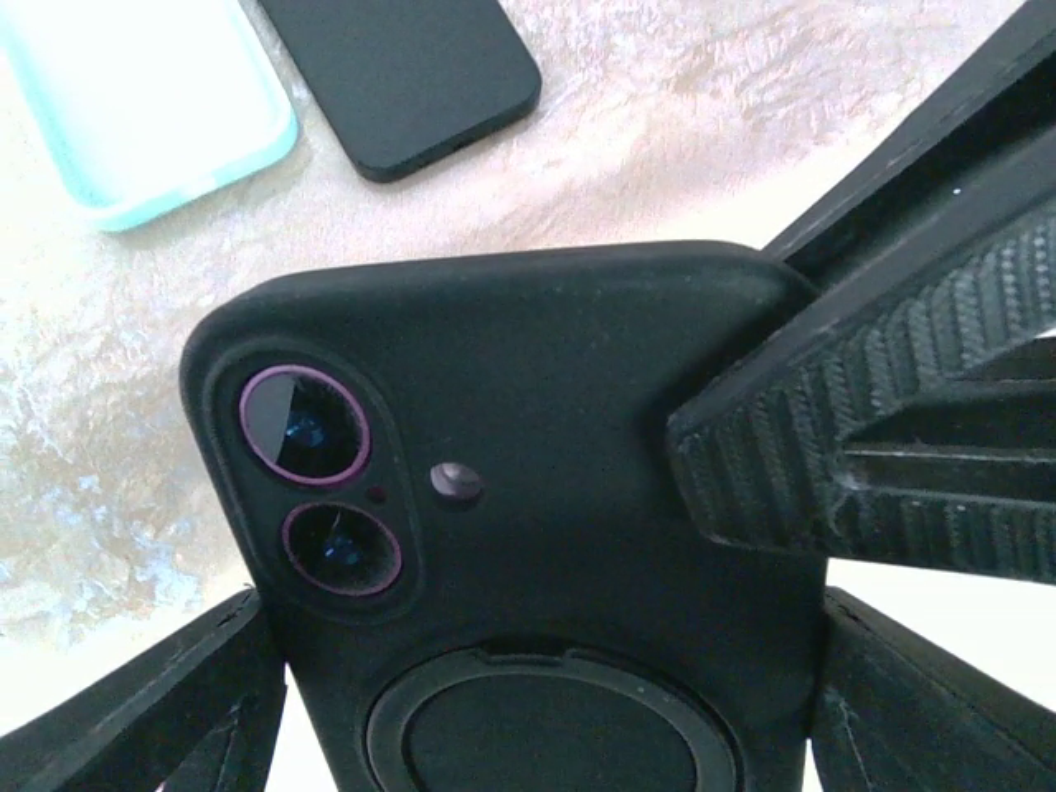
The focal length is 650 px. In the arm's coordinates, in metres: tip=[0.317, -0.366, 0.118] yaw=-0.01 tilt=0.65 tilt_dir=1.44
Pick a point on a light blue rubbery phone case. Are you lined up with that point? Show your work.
Light blue rubbery phone case: at (159, 103)
Spot straight below the gripper: (539, 626)
Error right in the image ≈ -0.116 m
Error up in the image ≈ 0.152 m
Image right, in the arm's axes = (cos(yaw), sin(yaw)) = (cos(-0.01), sin(-0.01)) = (1.000, -0.010)
Image up, in the arm's axes = (-sin(yaw), cos(yaw)) = (0.010, 1.000)
Move = error right × image right + error up × image up = -0.116 × (1.000, -0.010) + 0.152 × (0.010, 1.000) = (-0.114, 0.153) m
New position = tip + move = (0.317, -0.366) + (-0.114, 0.153) = (0.203, -0.213) m
Distance to move = √((-0.114)² + 0.153²) = 0.191 m
Lined up (within 0.02 m)? 0.191 ≥ 0.02, so no
